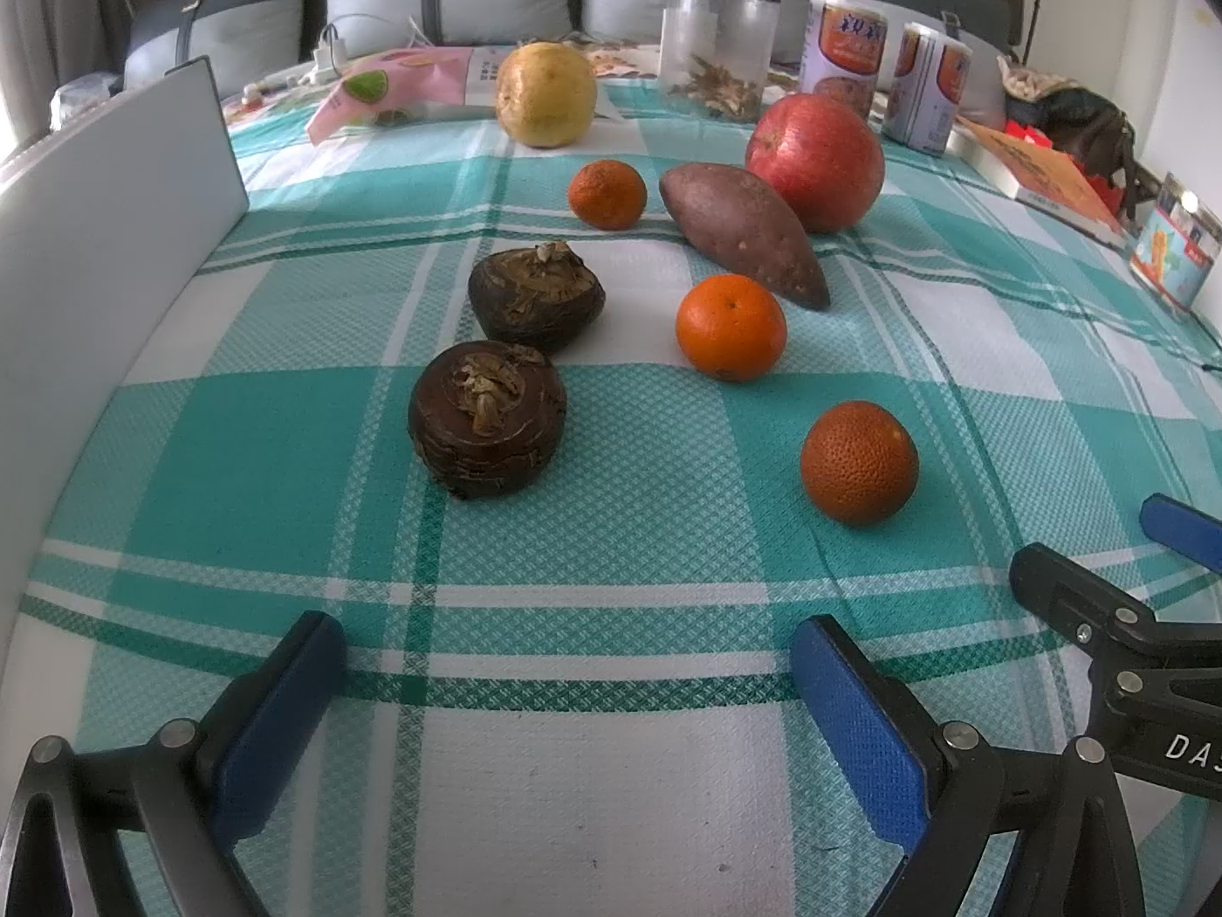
Q1. Judging sizes from this photo as if everything were the same distance away, would you underestimate or overestimate the size of the rough-skinned mandarin near (859, 461) relative to the yellow pear?
Options: underestimate | overestimate
A1. overestimate

Q2. If the robot collected items in top-down order as shown in the photo, which of the rough-skinned mandarin near (859, 461) or the sweet potato would be collected earlier?
Options: the sweet potato | the rough-skinned mandarin
A2. the sweet potato

Q3. To make the sweet potato bump the yellow pear by a sideways shove, should the shove go rightward or leftward, as the camera sees it?
Options: leftward | rightward
A3. leftward

